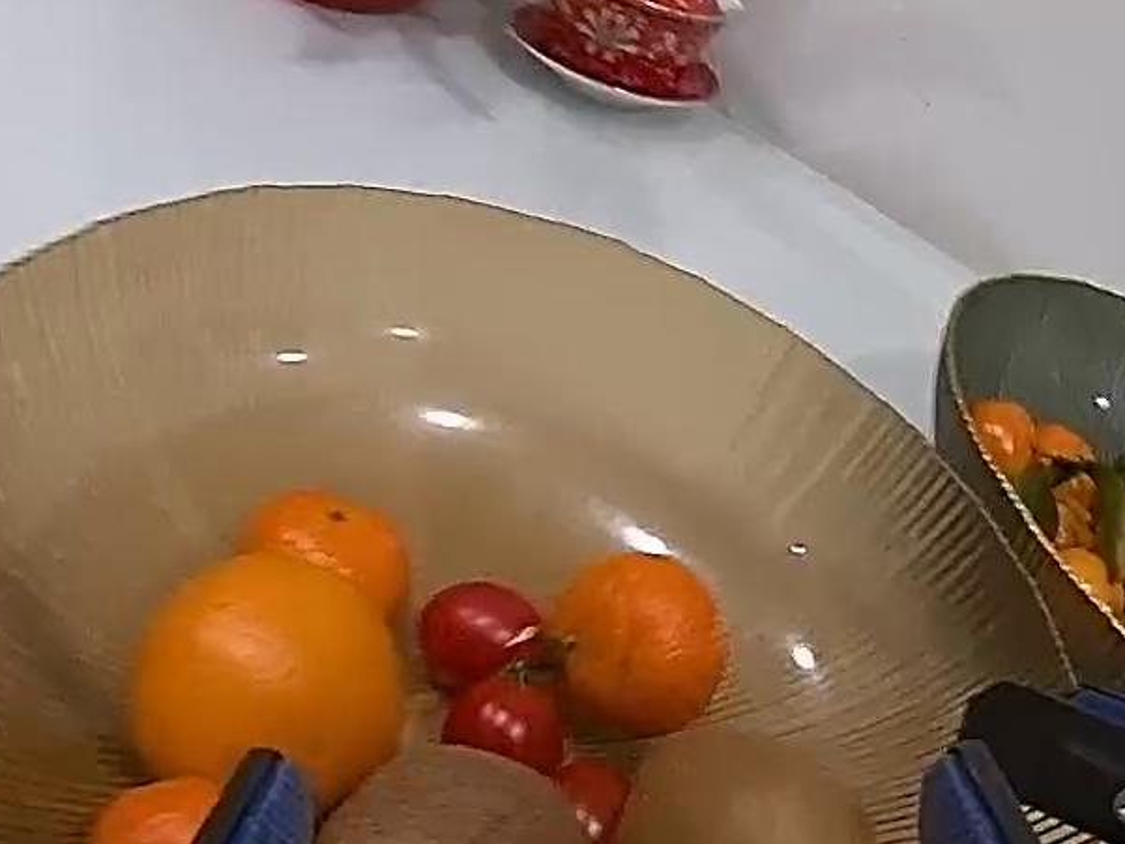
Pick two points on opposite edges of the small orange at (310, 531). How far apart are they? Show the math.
Physical size ≈ 4.0 cm
Edges: (256, 508), (409, 574)
Apparent size = sqrt((409 - 256)^2 + (574 - 508)^2) = 167 px
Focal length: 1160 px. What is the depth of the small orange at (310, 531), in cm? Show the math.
Distance from the camera = focal length * physical size / apparent size = 1160 * 4.0 / 167 = 27.8 cm
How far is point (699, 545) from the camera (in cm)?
32.7
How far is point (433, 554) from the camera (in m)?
0.30
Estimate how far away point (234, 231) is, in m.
0.28
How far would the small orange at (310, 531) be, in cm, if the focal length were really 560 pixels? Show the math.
Distance from the camera = focal length * physical size / apparent size = 560 * 4.0 / 167 = 13.4 cm
